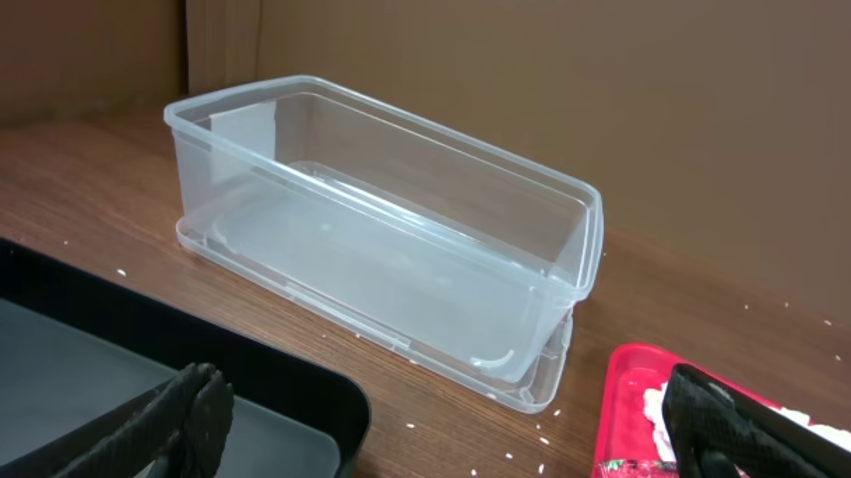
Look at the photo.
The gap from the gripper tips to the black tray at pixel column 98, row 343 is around 10.8 in.
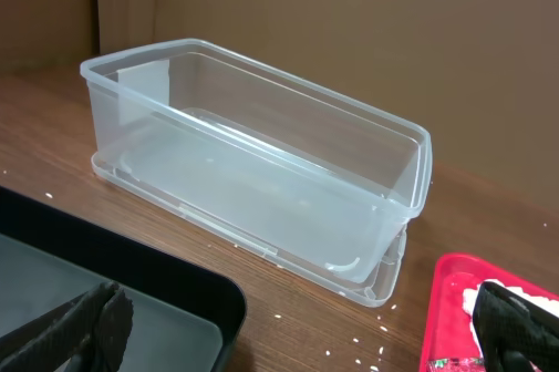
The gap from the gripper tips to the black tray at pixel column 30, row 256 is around 10.5 in.
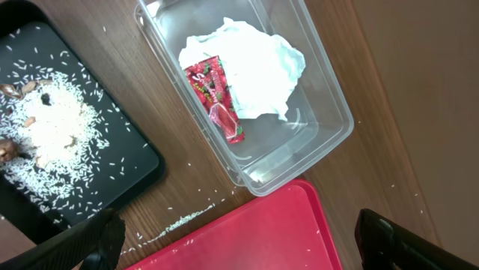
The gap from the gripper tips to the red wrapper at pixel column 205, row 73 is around 11.3 in.
